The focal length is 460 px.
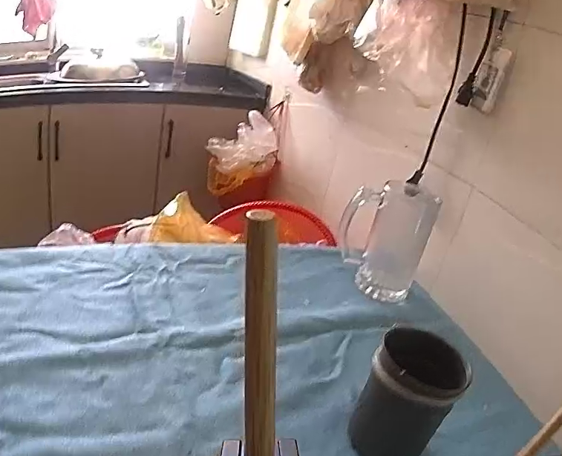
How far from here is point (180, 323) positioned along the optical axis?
1.547ft

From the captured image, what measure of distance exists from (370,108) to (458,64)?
11.51 inches

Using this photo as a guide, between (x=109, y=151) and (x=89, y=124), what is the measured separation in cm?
11.8

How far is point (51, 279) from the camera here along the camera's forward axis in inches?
19.42

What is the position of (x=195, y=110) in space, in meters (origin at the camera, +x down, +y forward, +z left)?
(-0.396, 1.462, 0.273)

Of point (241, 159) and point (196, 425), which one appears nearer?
point (196, 425)

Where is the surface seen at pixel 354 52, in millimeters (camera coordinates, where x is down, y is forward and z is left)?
(-419, 1008, -170)

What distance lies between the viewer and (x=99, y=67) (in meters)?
1.428

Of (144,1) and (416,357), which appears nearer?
(416,357)

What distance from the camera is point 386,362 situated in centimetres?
33.5

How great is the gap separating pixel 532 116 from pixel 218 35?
1516 millimetres

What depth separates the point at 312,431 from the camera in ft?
1.220

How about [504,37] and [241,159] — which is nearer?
[504,37]

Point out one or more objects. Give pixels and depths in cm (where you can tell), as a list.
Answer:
- glass mug [392,245]
- red basin [286,218]
- blue cloth [40,361]: 37.1 cm
- wooden chopstick [260,353]
- dark round holder [407,402]: 31.8 cm

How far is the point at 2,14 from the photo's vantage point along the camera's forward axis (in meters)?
1.548

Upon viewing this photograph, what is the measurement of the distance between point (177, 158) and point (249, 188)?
0.956 feet

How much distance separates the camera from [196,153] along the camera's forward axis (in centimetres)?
152.3

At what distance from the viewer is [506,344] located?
64.1 centimetres
